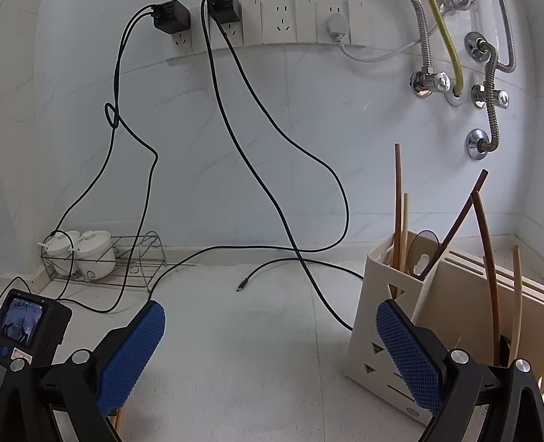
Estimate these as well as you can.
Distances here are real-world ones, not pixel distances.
Q1. Distance of the spot at pixel (182, 231) relative to the spot at pixel (437, 65)?
A1. That's roughly 589 millimeters.

Q2. Distance of the spot at pixel (339, 283) relative to the spot at pixel (182, 19)?
A2. That's roughly 518 millimeters.

Q3. Distance of the spot at pixel (292, 149) relative to the spot at pixel (105, 74)?
A3. That's roughly 399 millimeters.

Q4. In this picture, how far from the camera is the spot at pixel (182, 231)?
A4. About 510 millimeters.

Q5. Depth estimate for the spot at pixel (339, 283), please.
A5. About 443 millimeters from the camera.

